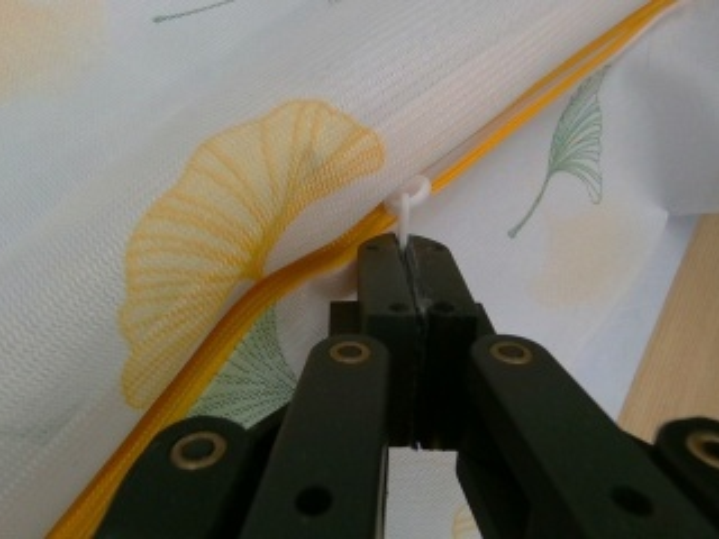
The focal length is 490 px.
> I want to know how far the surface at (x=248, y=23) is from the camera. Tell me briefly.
The surface at (x=248, y=23) lies at roughly 0.129 metres from the camera.
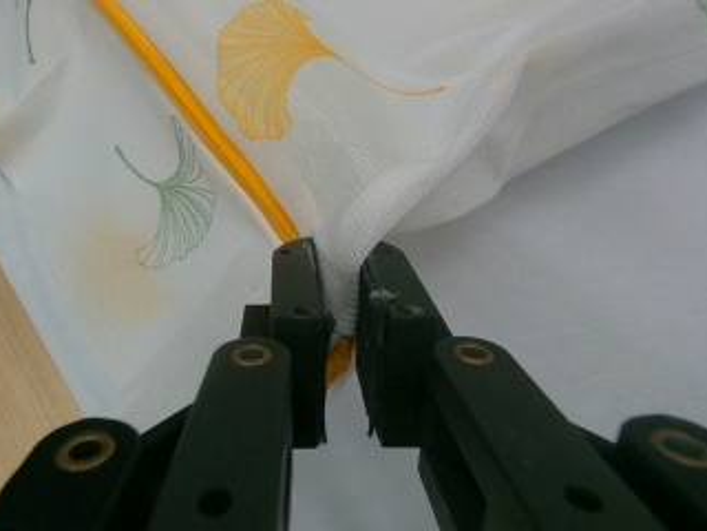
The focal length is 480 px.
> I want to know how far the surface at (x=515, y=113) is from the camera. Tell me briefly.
The surface at (x=515, y=113) lies at roughly 0.124 metres from the camera.
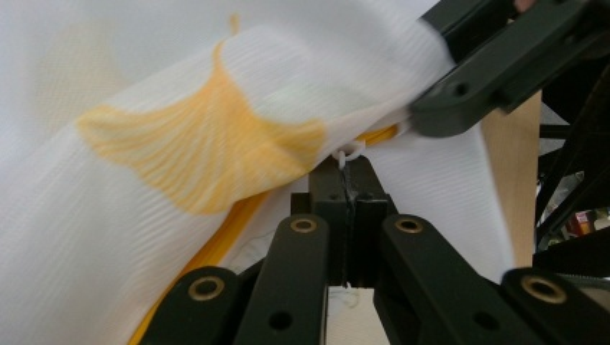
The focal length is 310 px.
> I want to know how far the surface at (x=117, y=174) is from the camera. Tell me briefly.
The surface at (x=117, y=174) lies at roughly 0.088 metres from the camera.
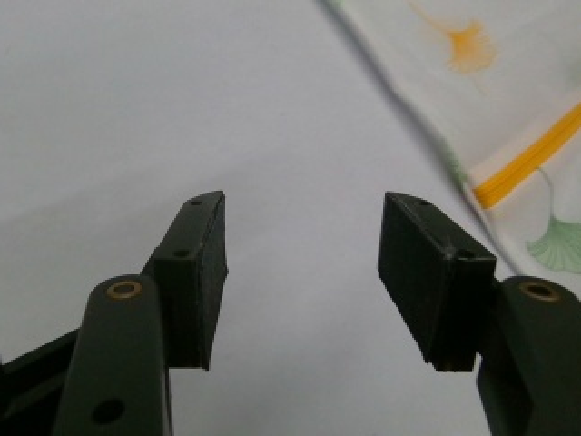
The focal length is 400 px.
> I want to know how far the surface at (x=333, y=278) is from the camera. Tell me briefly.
The surface at (x=333, y=278) lies at roughly 0.170 metres from the camera.
